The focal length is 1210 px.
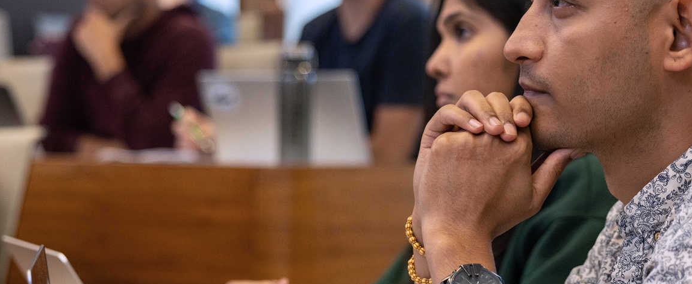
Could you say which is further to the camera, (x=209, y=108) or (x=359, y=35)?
(x=359, y=35)

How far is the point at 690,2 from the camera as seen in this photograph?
0.85 m

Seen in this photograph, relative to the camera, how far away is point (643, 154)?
893 mm

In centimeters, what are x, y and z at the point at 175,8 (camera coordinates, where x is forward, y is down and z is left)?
(389, -43, 55)

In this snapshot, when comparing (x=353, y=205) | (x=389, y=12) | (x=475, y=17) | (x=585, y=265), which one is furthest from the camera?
(x=389, y=12)

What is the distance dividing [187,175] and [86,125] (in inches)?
51.5

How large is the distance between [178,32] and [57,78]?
1.51 feet

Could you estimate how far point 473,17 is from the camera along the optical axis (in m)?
1.54

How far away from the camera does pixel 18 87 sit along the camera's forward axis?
15.8ft

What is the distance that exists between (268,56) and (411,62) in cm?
75

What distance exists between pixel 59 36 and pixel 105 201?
4563 millimetres

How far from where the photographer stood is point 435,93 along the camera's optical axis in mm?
1608

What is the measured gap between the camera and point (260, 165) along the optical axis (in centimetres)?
253

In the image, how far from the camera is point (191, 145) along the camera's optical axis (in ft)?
10.1

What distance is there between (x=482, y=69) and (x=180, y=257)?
1.34 meters

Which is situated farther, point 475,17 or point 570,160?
point 475,17

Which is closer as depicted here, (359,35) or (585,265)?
(585,265)

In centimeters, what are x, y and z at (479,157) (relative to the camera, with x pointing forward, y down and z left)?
(94, 1, -10)

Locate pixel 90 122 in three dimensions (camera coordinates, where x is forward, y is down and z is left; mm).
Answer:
(3858, -61, 816)

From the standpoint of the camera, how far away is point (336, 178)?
2454 millimetres

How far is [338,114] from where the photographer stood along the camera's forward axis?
258 cm

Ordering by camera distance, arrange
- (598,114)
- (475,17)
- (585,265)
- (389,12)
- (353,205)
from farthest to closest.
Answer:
(389,12) > (353,205) > (475,17) > (585,265) > (598,114)

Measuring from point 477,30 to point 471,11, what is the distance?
1.1 inches
